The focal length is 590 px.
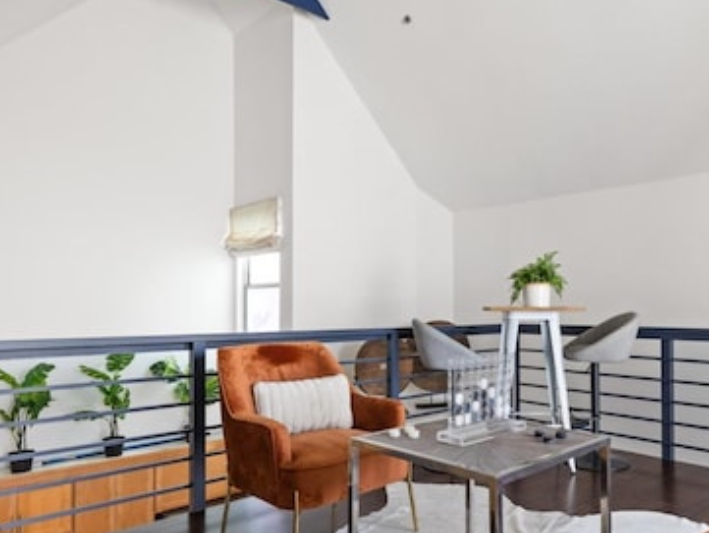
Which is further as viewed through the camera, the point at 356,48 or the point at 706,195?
the point at 356,48

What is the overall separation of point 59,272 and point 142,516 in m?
2.05

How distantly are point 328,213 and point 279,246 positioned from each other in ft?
1.64

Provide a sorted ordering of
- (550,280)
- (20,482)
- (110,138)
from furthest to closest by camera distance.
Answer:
1. (110,138)
2. (20,482)
3. (550,280)

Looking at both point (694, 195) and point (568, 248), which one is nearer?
point (694, 195)

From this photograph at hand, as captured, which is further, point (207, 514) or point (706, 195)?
point (706, 195)

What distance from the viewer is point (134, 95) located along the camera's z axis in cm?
547

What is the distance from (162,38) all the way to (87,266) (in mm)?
2109

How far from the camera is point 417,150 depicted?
539cm

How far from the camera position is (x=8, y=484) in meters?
4.41

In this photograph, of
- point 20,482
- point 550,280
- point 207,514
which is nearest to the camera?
point 207,514

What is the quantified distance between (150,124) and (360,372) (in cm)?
290

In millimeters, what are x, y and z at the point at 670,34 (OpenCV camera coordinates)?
(1895, -1382, 3398)

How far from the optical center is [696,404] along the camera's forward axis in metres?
3.81

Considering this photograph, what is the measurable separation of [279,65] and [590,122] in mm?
2639

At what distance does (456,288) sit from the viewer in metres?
5.73

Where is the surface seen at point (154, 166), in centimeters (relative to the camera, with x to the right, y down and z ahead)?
(-171, -86, 553)

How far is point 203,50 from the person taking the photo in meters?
5.76

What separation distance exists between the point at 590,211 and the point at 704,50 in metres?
1.53

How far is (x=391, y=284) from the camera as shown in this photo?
5.47 meters

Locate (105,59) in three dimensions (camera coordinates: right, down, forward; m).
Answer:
(-2.03, -1.69, 5.37)

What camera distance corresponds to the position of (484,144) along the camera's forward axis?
487cm

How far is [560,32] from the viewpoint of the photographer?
149 inches
